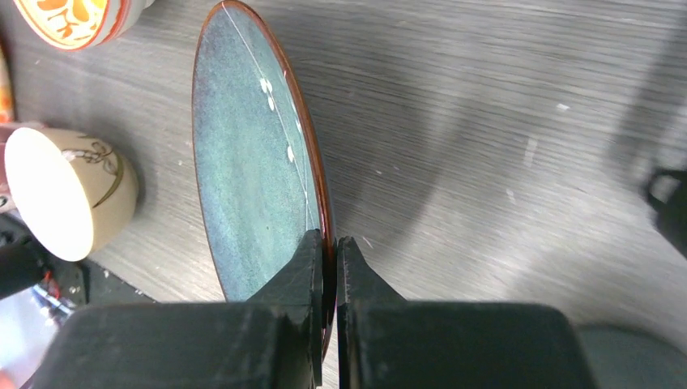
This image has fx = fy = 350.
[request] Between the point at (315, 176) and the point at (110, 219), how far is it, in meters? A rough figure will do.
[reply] About 0.25 m
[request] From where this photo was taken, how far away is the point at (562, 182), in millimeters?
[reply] About 178 mm
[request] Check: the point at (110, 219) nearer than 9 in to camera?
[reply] No
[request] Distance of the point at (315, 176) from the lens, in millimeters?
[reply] About 123 mm
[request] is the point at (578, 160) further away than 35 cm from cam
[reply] No
